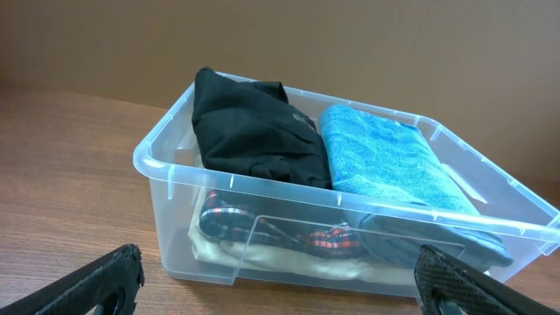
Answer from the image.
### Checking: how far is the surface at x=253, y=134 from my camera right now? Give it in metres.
about 0.273 m

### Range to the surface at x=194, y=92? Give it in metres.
about 0.327 m

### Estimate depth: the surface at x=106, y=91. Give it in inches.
about 22.7 in

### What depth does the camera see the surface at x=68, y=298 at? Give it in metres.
about 0.064 m

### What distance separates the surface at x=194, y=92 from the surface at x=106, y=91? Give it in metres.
about 0.365 m

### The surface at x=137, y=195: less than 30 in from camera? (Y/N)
Y

